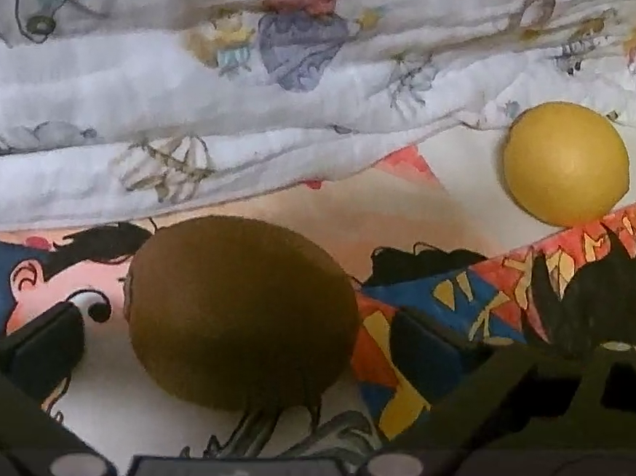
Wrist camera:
Prompt: Cutting a taut straight cable from the camera to each object, which object, the yellow lemon or the brown kiwi, gets the shorter cable?
Options: the brown kiwi | the yellow lemon
Response: the brown kiwi

Prompt: Which vertical edge of the picture, left or right, is furthest from the yellow lemon?
Options: left | right
Response: left

Prompt: Would shifting the yellow lemon to the left, in the camera's view, reduce its clearance from the brown kiwi?
Options: yes | no
Response: yes

Prompt: If a level laser beam moves upward across the image from its bottom, which of the brown kiwi or the yellow lemon does it cross first?
Options: the yellow lemon | the brown kiwi
Response: the brown kiwi

Prompt: Of the brown kiwi and the yellow lemon, is the yellow lemon the one that isn't nearer the camera?
Options: no | yes
Response: yes

